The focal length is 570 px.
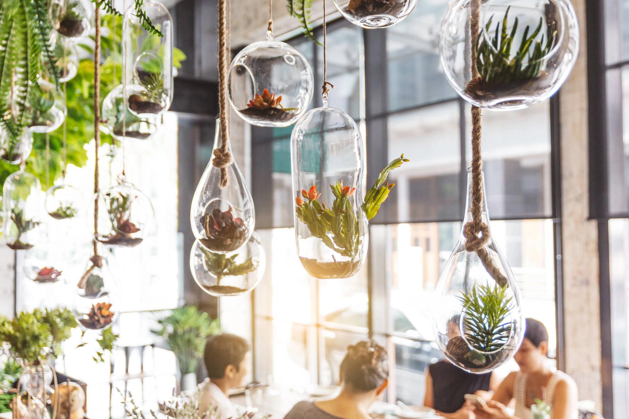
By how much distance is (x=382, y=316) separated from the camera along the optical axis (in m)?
4.32

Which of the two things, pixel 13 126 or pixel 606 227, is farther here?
pixel 606 227

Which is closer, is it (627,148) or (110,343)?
(110,343)

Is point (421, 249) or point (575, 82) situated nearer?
point (575, 82)

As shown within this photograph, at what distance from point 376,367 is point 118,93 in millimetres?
1447

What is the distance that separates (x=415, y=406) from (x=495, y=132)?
5.61 ft

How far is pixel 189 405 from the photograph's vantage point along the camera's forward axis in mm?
1331

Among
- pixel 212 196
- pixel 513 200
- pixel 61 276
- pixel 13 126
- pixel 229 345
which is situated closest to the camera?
pixel 212 196

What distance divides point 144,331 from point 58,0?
4.47 meters

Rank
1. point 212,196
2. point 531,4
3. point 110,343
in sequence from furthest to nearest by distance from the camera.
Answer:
point 110,343 > point 212,196 > point 531,4

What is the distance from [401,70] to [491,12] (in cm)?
361

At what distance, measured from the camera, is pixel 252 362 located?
5.54m

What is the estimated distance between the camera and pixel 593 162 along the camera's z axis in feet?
9.60

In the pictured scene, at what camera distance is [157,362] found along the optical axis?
5.36 metres

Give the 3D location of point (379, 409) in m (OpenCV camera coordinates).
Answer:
(0.36, 1.12, 3.21)

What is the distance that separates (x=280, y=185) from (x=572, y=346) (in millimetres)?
2924

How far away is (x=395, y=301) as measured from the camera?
14.0 feet

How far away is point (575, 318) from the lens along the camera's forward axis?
3005 mm

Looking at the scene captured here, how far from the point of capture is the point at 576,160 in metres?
2.98

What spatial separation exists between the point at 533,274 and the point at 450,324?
333 cm

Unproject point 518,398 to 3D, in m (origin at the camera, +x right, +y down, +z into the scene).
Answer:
(1.05, 0.97, 2.96)

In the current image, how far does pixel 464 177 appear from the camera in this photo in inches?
144

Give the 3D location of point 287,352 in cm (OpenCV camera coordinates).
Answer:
(-24, 131, 526)
